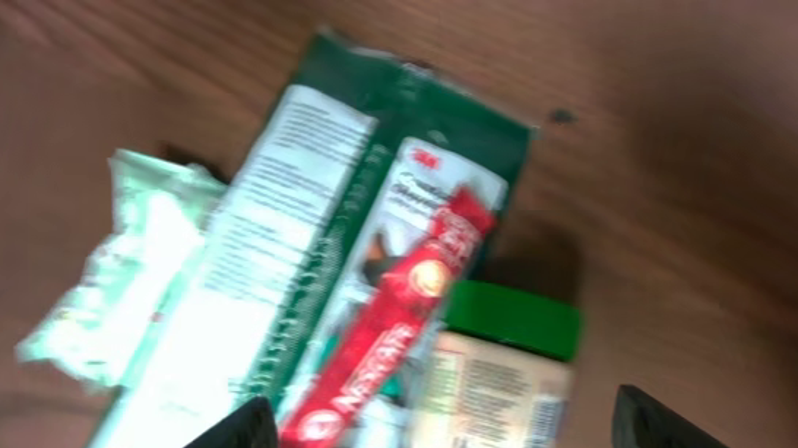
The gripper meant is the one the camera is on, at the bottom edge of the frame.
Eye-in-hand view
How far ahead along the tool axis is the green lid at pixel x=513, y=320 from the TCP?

0.103 m

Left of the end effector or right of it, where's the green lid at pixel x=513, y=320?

Right

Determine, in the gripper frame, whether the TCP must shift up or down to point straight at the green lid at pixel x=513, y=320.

Down

